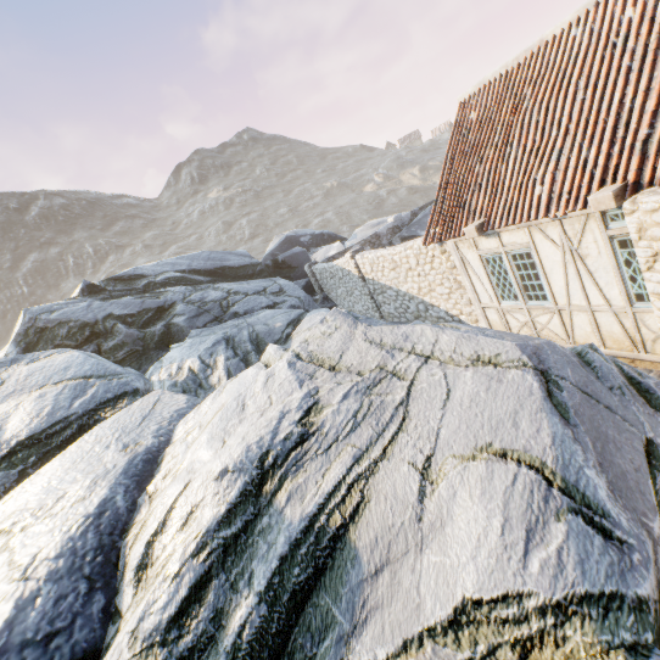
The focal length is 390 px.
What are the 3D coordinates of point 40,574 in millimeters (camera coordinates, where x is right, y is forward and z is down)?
(-2740, 3855, 2312)

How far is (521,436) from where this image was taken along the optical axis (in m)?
2.72

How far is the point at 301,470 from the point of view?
11.5 feet

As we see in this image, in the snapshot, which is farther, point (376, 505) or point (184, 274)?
point (184, 274)

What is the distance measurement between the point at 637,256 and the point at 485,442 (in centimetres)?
466

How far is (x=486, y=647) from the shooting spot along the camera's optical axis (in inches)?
82.5

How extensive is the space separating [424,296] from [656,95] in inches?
310

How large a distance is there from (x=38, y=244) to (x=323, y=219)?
59439 millimetres

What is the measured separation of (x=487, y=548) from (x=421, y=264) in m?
10.3

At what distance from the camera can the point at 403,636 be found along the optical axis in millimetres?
2322

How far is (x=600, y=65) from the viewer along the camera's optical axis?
258 inches

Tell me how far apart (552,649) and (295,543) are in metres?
1.74

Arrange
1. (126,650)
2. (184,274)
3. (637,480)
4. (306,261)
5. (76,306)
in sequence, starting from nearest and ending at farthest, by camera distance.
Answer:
(637,480), (126,650), (76,306), (184,274), (306,261)

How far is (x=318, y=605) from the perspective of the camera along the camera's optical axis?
111 inches

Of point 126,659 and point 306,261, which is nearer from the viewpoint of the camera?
point 126,659

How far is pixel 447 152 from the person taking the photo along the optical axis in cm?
1057

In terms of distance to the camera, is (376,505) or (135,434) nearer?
(376,505)

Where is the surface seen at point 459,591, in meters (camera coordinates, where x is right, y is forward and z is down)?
(0.76, 2.28, 1.52)

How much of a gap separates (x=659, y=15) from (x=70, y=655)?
10.6 metres

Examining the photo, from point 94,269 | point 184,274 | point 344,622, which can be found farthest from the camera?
point 94,269

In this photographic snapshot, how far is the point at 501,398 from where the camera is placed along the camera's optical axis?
3.05m

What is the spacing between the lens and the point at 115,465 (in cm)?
543

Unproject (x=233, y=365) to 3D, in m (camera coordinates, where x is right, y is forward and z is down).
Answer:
(-2.65, 10.89, 0.97)
